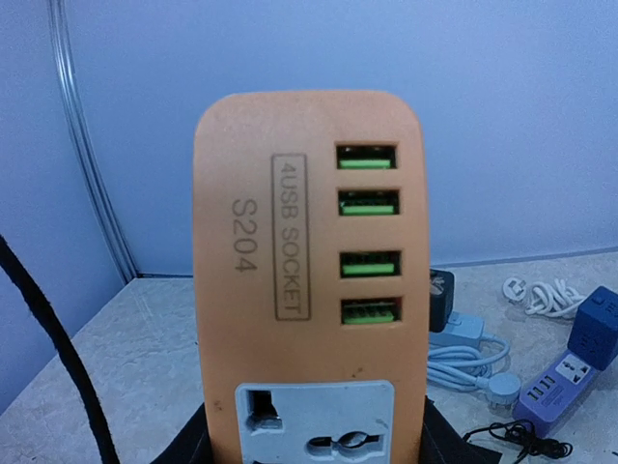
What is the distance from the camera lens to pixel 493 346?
1.225ft

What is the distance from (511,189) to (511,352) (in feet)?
0.94

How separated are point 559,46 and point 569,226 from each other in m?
0.32

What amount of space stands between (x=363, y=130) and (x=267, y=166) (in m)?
0.02

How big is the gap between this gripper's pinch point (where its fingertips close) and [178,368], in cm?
42.2

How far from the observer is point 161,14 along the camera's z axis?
0.50 meters

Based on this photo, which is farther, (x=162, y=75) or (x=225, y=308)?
(x=162, y=75)

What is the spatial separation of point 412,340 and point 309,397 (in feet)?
0.08

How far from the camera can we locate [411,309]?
0.07 m

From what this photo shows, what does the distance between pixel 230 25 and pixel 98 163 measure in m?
0.43

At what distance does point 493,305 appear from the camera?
44.1 cm

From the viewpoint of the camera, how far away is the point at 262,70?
51.7 centimetres

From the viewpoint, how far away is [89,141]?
643mm

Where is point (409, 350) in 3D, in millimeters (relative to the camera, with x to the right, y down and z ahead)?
(20, 24, 65)

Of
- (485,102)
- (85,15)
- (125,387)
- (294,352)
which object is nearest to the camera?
(294,352)

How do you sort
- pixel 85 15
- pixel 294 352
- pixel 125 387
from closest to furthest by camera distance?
pixel 294 352
pixel 125 387
pixel 85 15

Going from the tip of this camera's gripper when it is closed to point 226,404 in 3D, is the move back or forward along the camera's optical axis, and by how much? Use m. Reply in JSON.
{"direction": "back", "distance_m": 0.030}

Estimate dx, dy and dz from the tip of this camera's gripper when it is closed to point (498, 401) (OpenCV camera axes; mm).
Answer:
(186, 117, 180)

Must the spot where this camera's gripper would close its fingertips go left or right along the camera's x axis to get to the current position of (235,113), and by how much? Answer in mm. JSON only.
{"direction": "left", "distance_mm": 16}

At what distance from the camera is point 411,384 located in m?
0.07

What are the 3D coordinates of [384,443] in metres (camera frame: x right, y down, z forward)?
(0.016, 0.046, 0.064)

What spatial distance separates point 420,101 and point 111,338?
26.14 inches

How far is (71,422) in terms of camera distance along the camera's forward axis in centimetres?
34.5

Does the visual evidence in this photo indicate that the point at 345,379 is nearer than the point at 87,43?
Yes

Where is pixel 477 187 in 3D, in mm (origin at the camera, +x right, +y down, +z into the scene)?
(281, -76, 523)

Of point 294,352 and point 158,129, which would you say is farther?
point 158,129

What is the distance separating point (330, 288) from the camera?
0.07 metres
